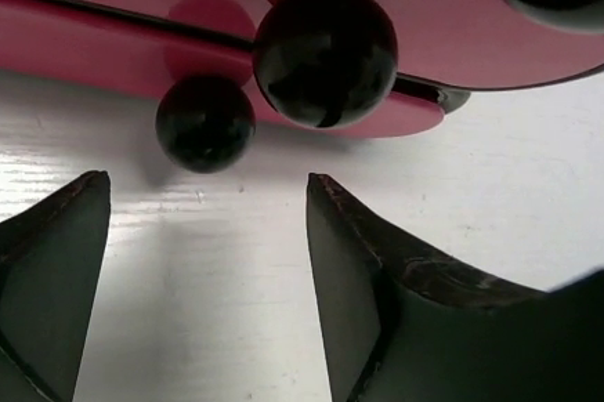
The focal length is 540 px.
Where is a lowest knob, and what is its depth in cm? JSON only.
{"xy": [206, 120], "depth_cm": 14.9}
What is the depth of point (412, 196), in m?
0.246
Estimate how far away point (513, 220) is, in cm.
27.2
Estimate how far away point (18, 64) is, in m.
0.156
